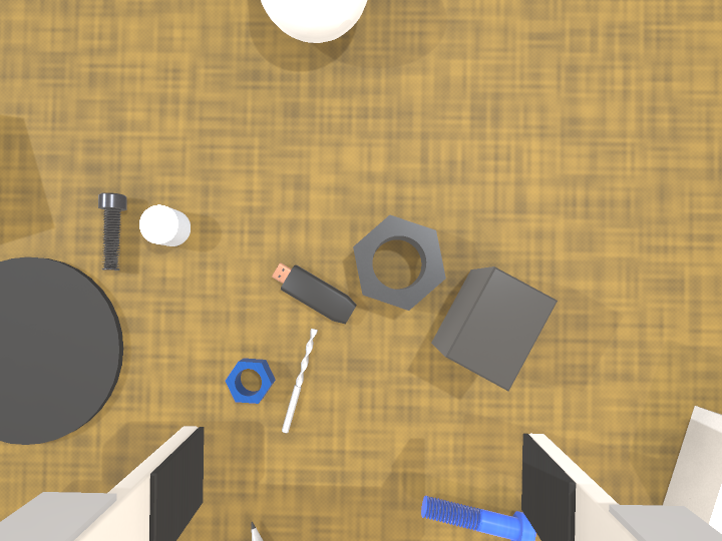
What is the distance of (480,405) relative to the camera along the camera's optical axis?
0.231 metres

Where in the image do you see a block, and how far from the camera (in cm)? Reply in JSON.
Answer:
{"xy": [493, 325], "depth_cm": 18.7}

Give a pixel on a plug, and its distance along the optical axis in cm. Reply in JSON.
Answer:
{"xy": [315, 293], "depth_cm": 22.7}

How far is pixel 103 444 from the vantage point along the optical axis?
23.4 centimetres

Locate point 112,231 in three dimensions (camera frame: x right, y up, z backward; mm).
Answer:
(-120, 19, -228)

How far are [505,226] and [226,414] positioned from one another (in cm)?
16.7

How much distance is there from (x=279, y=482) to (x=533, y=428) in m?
0.128

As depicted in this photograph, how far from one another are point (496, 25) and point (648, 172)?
105 mm

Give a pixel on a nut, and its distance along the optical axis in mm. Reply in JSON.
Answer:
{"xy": [241, 390], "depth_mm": 227}

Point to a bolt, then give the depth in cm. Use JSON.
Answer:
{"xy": [479, 519], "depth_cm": 21.8}

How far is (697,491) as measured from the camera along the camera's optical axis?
0.211 metres

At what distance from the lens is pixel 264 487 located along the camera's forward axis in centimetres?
23.2

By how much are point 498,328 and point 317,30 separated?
0.492 feet

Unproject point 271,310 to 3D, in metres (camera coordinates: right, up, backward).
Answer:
(-0.045, -0.020, -0.234)

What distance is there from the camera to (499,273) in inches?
7.38

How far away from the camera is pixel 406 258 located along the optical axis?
234mm

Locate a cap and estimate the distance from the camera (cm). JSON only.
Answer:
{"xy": [164, 225], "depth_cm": 22.1}

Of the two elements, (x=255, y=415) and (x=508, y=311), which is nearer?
(x=508, y=311)

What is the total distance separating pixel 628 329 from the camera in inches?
9.08

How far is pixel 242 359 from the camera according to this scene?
23.0cm

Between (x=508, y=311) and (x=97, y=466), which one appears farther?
(x=97, y=466)
